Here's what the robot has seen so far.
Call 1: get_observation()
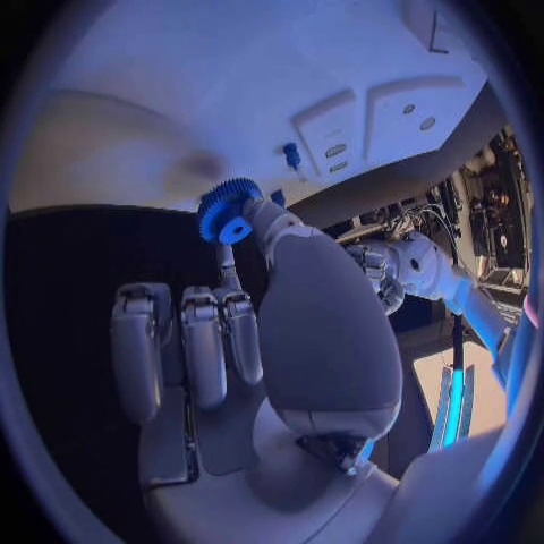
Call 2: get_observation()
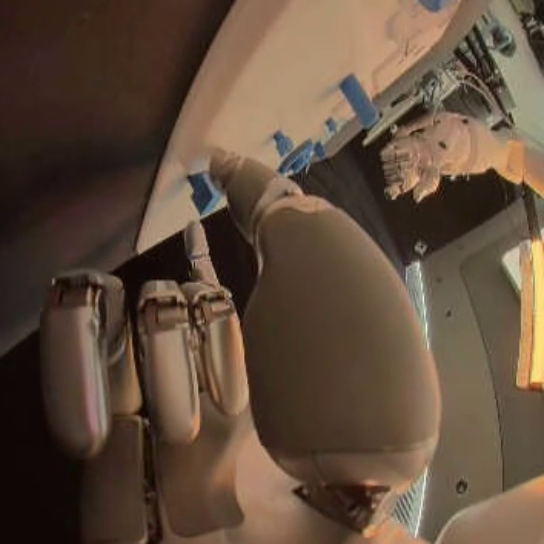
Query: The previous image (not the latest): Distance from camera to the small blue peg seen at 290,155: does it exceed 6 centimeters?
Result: yep
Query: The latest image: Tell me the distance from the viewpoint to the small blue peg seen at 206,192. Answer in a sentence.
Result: As far as I can tell, the small blue peg seen at 206,192 is 12.3 centimeters from the camera.
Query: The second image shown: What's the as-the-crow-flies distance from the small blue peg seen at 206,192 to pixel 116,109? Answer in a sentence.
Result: In the real scene, the small blue peg seen at 206,192 and pixel 116,109 are separated by 7.0 centimeters, point to point.
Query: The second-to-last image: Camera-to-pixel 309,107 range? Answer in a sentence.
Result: Pixel 309,107 lies at roughly 8.9 centimeters from the camera.
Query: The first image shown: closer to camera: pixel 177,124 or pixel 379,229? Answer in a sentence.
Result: Pixel 177,124 and pixel 379,229 differ in depth, and the closer of them is pixel 177,124.
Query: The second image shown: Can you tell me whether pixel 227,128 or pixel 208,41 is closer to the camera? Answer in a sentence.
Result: Of pixel 227,128 and pixel 208,41, the camera is closer to pixel 208,41.
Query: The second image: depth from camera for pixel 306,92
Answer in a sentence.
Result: The distance between the lens and pixel 306,92 is 11.7 centimeters.
